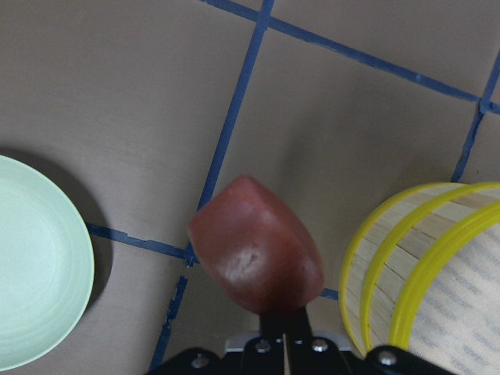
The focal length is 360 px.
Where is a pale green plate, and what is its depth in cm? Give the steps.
Location: (45, 246)
Edges: (46, 178), (46, 352)
Apparent span = 352 - 178 = 174 px
True span ~ 16.0 cm
Depth = focal length * true span / apparent span = 360 * 16.0 / 174 = 33.1 cm
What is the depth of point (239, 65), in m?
0.348
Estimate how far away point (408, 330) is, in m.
0.268
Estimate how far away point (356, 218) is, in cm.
37.8
